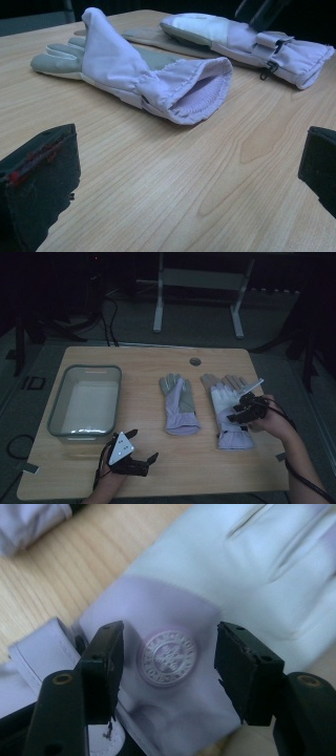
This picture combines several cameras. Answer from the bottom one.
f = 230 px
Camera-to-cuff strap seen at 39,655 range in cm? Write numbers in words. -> eleven centimetres
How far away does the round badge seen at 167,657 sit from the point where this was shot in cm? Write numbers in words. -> twelve centimetres
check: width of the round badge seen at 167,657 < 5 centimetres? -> yes
